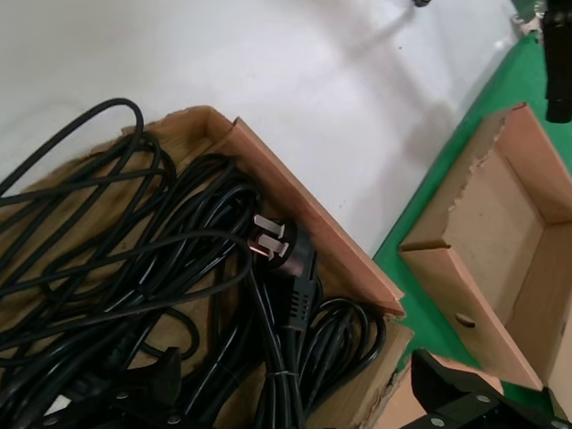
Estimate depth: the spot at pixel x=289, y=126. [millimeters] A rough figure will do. about 317 millimeters
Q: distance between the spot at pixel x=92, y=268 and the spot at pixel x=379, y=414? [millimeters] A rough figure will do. about 208 millimeters
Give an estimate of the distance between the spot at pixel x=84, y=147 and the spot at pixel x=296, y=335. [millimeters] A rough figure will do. about 183 millimeters
